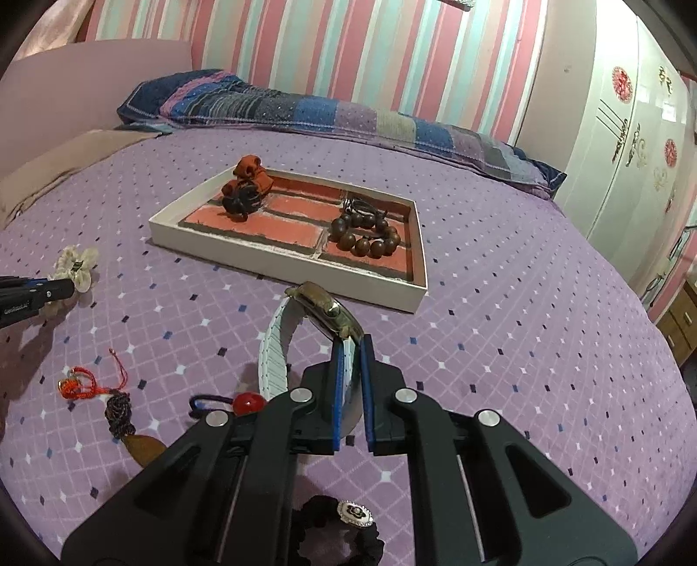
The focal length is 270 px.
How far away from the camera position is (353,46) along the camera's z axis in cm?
114.2

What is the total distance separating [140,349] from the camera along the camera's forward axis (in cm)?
16.4

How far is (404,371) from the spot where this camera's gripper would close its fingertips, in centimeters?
10.0

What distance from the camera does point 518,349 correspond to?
0.250m

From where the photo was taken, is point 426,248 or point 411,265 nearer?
point 411,265

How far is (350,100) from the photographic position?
136.5 cm

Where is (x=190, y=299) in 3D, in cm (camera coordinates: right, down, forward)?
(-14.8, 2.1, 22.2)

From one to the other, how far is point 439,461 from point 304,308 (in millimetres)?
101

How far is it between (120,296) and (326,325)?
227 mm

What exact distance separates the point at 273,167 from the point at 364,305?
0.417m

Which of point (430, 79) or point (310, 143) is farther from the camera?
point (430, 79)

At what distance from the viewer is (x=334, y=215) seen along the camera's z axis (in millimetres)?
403

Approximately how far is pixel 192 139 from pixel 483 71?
162.6 centimetres

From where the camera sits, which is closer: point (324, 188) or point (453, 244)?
point (453, 244)

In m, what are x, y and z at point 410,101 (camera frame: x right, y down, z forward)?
(0.375, -1.055, 1.335)

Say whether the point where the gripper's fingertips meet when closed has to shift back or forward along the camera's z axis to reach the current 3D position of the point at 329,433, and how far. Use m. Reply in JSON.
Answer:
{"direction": "back", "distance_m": 0.067}

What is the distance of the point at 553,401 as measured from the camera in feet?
0.640

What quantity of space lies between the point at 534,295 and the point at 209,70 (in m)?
1.851

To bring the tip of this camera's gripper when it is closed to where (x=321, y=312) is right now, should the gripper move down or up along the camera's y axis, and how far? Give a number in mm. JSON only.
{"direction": "up", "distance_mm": 20}

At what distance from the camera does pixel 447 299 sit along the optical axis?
0.299m

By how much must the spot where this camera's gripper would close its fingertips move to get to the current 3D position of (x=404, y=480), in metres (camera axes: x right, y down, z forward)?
(0.035, 0.094, 0.005)

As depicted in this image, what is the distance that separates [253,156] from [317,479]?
434 mm

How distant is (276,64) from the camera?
1.217 metres

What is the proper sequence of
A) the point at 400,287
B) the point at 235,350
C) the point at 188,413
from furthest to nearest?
the point at 400,287 > the point at 235,350 > the point at 188,413

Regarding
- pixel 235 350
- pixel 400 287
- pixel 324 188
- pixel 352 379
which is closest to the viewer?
pixel 352 379

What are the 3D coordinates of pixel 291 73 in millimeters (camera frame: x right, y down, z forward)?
(-343, -1229, 1260)

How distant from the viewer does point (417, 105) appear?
4.417 feet
